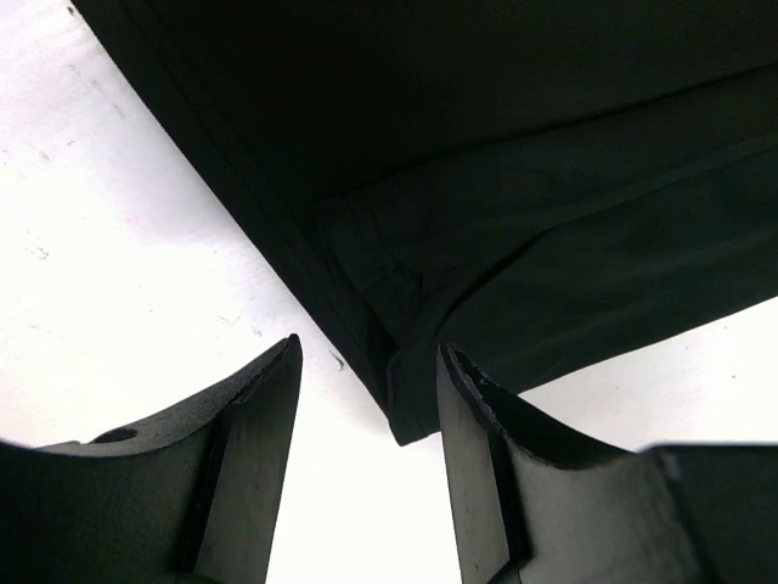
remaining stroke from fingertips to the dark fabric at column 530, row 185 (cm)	6.1
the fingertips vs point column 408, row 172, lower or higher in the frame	lower
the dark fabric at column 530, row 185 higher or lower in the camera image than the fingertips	higher
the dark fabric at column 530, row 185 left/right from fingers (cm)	right by 5.8
